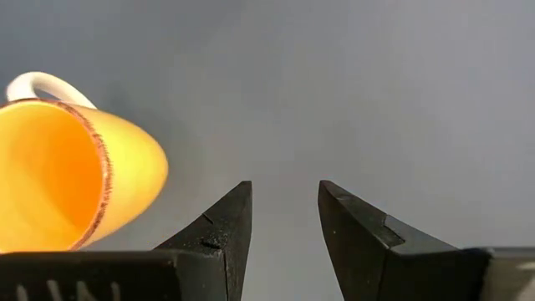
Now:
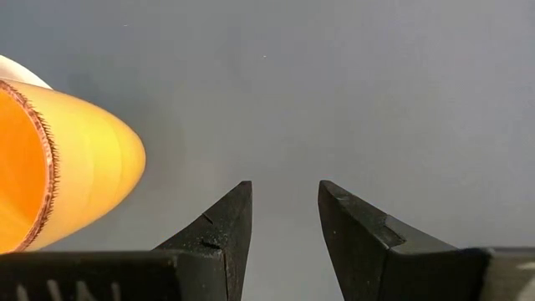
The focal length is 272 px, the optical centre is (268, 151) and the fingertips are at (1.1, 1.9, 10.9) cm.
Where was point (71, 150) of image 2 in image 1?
[121, 166]
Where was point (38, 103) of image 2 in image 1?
[97, 126]
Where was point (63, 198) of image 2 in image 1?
[113, 205]
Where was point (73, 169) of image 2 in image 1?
[122, 181]
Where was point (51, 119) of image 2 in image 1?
[107, 140]
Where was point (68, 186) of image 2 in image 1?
[117, 195]
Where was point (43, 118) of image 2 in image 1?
[102, 139]
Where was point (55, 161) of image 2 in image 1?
[110, 175]
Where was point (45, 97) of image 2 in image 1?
[100, 119]
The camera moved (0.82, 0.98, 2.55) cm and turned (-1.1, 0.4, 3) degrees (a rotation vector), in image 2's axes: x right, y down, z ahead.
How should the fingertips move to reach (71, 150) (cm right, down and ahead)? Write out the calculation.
Same point in image 1: (121, 166)
Lens distortion: small
Corrected for the turn = (121, 166) rotated by (1.1, -0.4, -3) degrees = (120, 169)
Shift in x = 120 − 71 = 49 px
Pixels from centre = 120 − 268 = -148 px
Depth = (focal length × move right − pixels from centre × move ahead) ÷ shift = (272 × 0.82 − (-148) × 2.55) ÷ 49 = (223.04 − (-377.4)) ÷ 49 = 600.44 ÷ 49 = 12.3 cm
Right of the camera ≈ -9.1 cm
Down from the camera ≈ 0.0 cm
Offset = (right, down, depth) − fingertips = (-9.1, 0.0, 12.3) − (1.1, 1.9, 10.9) = (-10.2, -1.9, 1.4) cm
Is that point where the fingertips would close? no
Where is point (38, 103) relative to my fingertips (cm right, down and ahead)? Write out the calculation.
Same point in image 1: (97, 126)
Lens distortion: small
Corrected for the turn = (97, 126) rotated by (1.1, -0.4, -3) degrees = (93, 130)
Shift in x = 93 − 38 = 55 px
Pixels from centre = 93 − 268 = -175 px
Depth = (focal length × move right − pixels from centre × move ahead) ÷ shift = (272 × 0.82 − (-175) × 2.55) ÷ 55 = (223.04 − (-446.25)) ÷ 55 = 669.29 ÷ 55 = 12.2 cm
Right of the camera ≈ -10.5 cm
Down from the camera ≈ -2.2 cm
Offset = (right, down, depth) − fingertips = (-10.5, -2.2, 12.2) − (1.1, 1.9, 10.9) = (-11.6, -4.1, 1.3) cm
Is that point where the fingertips would close? no
